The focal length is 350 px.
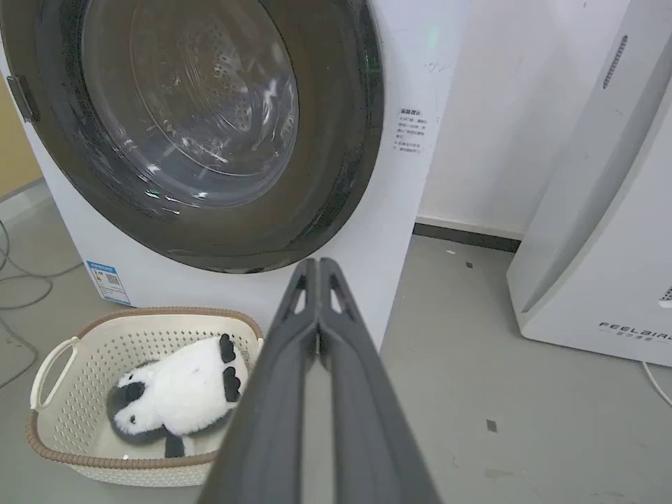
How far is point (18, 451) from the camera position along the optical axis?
1.637ft

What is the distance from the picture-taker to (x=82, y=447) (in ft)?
1.564

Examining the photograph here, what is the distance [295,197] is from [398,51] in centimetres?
19.4

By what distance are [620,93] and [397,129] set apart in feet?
1.347

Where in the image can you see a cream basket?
[68, 363]

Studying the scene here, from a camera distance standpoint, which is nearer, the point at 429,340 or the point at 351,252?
the point at 351,252

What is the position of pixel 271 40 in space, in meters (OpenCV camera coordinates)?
(-0.073, -0.240, 0.381)

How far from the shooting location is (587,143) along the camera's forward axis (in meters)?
0.618

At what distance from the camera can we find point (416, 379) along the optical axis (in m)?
0.682

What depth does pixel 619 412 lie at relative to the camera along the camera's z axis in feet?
2.155

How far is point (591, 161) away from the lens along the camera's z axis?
1.954ft

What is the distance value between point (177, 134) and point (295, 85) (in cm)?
23.3

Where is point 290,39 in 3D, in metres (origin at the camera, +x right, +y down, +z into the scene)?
(-0.045, -0.212, 0.336)

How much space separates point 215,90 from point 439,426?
0.645 meters

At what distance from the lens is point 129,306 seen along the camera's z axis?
0.748m

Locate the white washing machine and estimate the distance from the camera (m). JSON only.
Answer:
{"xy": [397, 211], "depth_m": 0.445}

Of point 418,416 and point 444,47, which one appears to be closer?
point 444,47

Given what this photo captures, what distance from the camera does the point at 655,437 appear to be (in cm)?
62.1

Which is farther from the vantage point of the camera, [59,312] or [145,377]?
[59,312]
